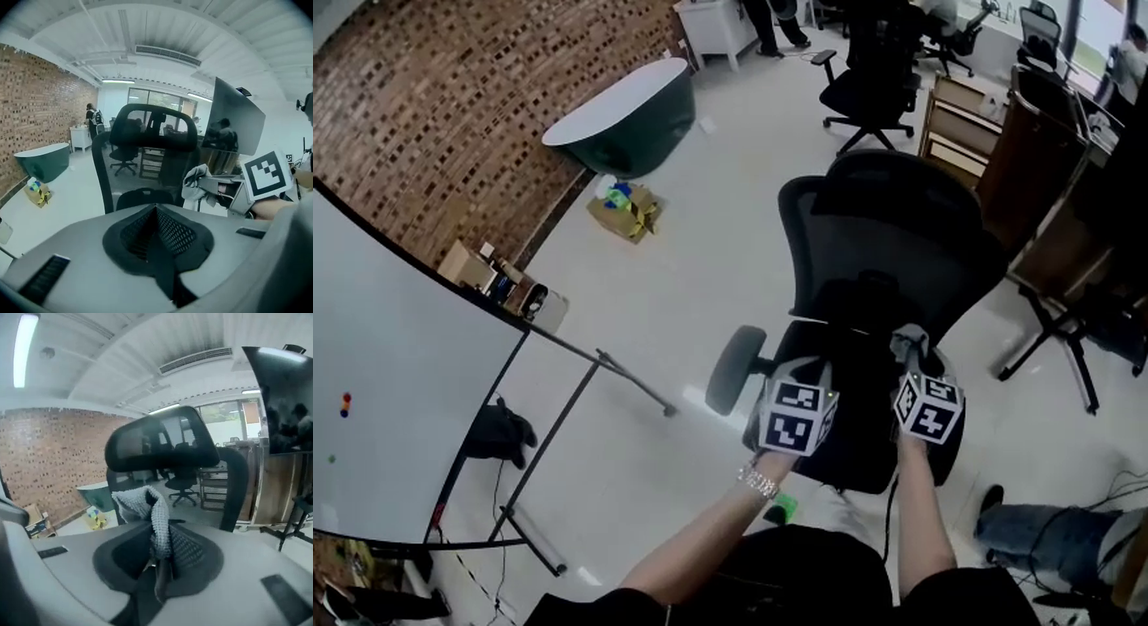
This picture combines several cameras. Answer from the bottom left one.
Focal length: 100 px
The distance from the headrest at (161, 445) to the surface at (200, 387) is 352 centimetres.
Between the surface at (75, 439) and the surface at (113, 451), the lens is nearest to the surface at (113, 451).
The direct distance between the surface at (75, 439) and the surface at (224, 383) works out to 421 centimetres.
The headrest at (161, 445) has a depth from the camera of 28 centimetres.
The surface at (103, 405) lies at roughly 247 centimetres from the camera.
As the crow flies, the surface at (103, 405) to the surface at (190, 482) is 331 centimetres.
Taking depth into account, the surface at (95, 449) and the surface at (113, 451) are 248 centimetres apart.
